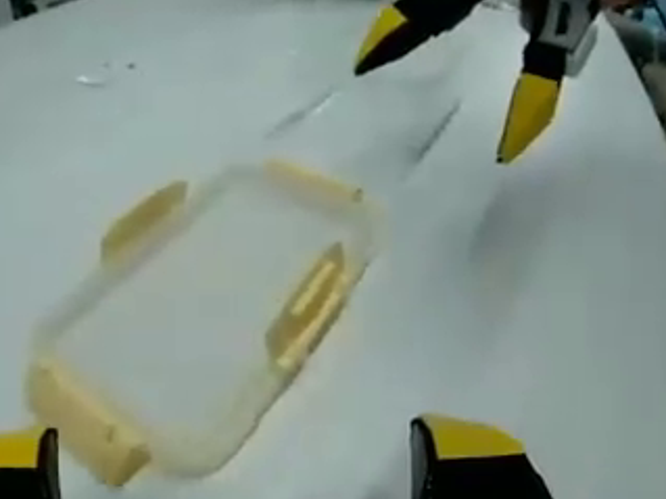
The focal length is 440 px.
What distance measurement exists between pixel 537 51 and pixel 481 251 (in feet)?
0.382

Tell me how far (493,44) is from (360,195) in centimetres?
48.1

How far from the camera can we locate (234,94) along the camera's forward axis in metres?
0.376

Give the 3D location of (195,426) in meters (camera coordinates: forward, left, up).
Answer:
(0.157, 0.051, -0.070)

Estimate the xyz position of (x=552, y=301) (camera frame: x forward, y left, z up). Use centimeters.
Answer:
(22.4, -12.3, -3.0)

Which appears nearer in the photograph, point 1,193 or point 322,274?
point 322,274

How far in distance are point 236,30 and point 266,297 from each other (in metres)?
0.469

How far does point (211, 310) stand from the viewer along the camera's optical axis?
201 mm

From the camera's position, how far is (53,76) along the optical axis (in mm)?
413

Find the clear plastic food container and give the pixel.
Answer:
[205,318]

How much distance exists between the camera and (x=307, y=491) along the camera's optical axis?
14.5 centimetres

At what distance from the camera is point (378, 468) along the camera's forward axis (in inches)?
6.07

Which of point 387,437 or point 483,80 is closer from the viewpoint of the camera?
point 387,437

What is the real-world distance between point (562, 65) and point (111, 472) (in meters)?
0.279

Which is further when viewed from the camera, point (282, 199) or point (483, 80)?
point (483, 80)

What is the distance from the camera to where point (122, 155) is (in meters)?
0.291

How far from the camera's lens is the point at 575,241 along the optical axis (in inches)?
10.41

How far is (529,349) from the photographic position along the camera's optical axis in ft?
0.657
